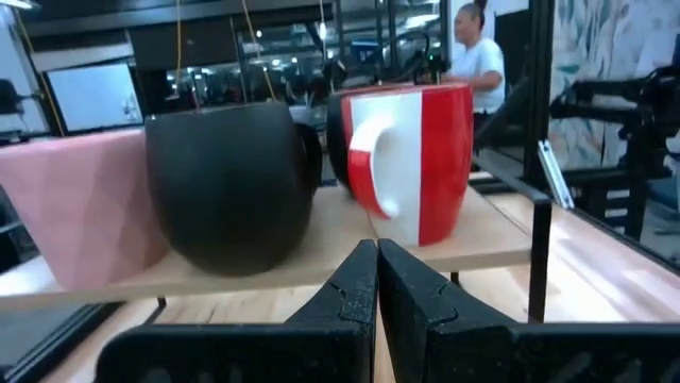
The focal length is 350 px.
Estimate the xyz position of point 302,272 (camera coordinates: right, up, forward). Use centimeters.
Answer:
(-2.8, -5.3, 23.1)

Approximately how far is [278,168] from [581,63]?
3.931m

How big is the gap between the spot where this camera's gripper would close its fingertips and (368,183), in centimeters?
8.9

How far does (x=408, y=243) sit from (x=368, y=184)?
7.0cm

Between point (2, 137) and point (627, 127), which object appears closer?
point (627, 127)

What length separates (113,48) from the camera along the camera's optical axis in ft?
15.136

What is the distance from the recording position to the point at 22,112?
10.942ft

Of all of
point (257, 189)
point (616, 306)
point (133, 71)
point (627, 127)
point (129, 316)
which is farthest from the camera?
point (133, 71)

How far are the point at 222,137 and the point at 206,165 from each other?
1.8 cm

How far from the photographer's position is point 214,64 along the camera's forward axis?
456.0 centimetres

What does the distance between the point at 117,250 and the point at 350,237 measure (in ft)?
0.547

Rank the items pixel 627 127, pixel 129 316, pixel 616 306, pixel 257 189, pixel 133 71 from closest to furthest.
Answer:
pixel 257 189 < pixel 616 306 < pixel 129 316 < pixel 627 127 < pixel 133 71

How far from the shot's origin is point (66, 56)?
4648 mm

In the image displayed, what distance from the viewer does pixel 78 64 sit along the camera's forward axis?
4.672m

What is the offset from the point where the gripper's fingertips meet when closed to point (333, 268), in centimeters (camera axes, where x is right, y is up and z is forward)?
(-1.7, -3.1, 12.0)

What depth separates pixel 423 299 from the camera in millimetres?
67

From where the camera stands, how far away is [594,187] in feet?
2.467

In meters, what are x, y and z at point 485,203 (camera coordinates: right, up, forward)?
(0.128, -0.009, 0.311)

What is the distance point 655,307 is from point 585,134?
3.659 m

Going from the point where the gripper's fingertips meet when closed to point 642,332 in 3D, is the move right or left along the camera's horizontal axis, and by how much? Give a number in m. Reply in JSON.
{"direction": "right", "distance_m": 0.020}

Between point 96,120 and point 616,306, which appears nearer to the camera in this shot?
point 616,306

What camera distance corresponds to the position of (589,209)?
0.763 meters

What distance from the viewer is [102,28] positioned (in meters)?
4.553

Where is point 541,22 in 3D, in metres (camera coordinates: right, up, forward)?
(0.385, 0.332, 0.661)

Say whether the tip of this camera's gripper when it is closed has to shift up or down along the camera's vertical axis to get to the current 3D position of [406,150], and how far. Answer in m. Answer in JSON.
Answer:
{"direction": "up", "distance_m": 0.046}

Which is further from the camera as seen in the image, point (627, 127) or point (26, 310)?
point (627, 127)

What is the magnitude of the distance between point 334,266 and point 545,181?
0.675 m
